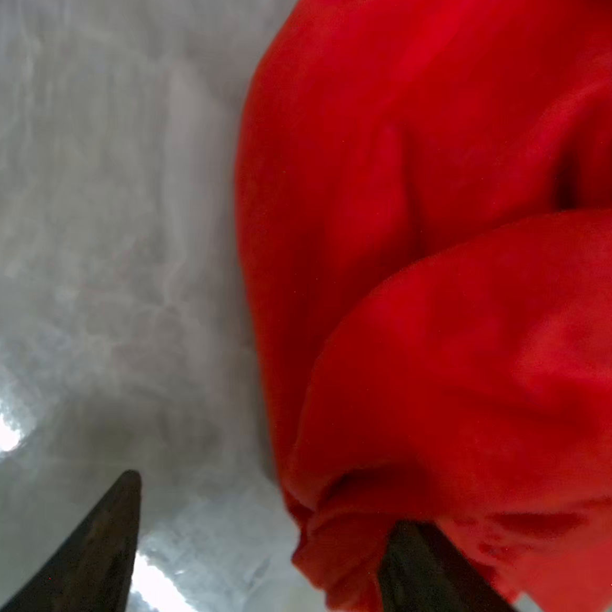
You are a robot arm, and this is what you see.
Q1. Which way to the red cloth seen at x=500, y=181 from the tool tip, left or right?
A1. right

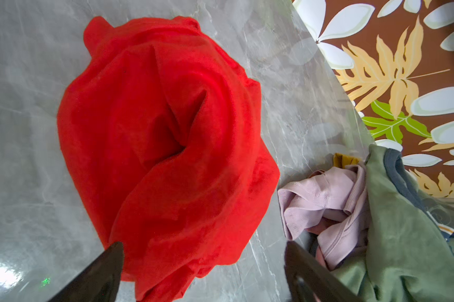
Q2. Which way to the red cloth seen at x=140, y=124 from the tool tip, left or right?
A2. left

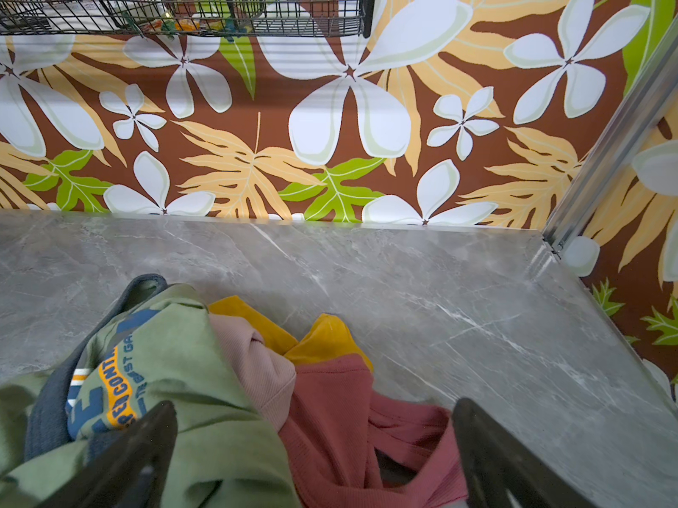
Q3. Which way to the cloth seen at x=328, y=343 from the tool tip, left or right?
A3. right

